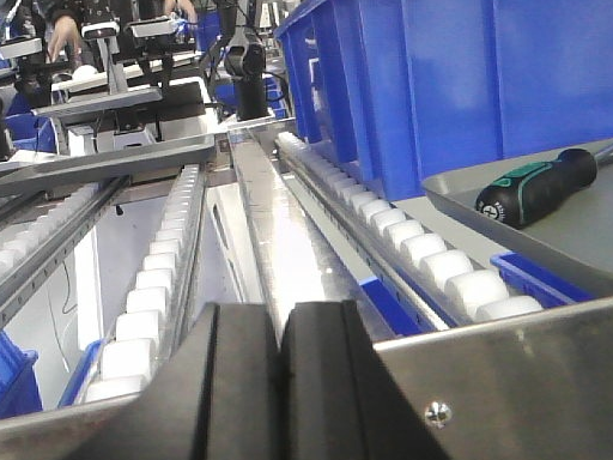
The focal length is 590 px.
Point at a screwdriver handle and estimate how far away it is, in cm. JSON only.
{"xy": [534, 187], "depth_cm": 33.1}
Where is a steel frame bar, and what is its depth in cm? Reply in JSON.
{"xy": [556, 400], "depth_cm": 19.0}
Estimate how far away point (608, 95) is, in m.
0.452
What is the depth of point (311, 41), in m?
0.604
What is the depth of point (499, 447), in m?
0.190
